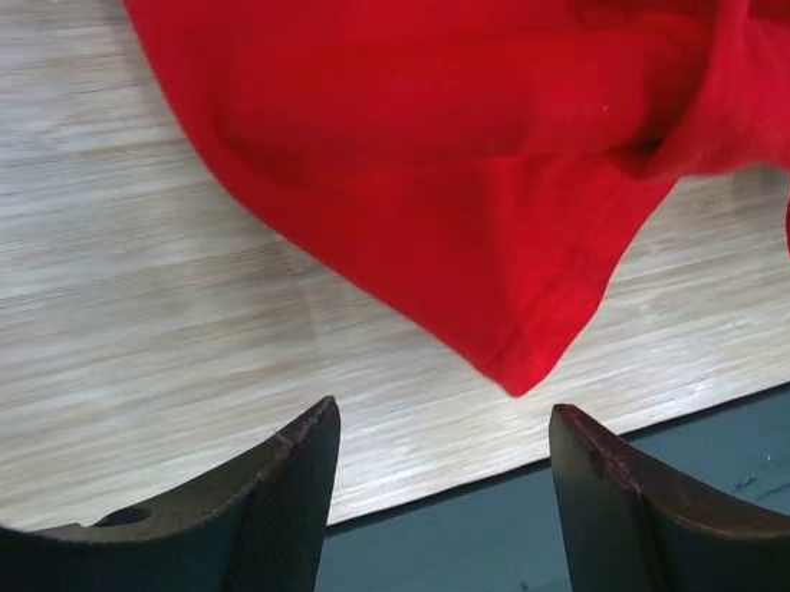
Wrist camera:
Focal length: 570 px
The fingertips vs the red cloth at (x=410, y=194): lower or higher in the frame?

lower

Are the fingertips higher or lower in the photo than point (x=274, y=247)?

lower

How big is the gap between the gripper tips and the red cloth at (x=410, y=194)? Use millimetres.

58

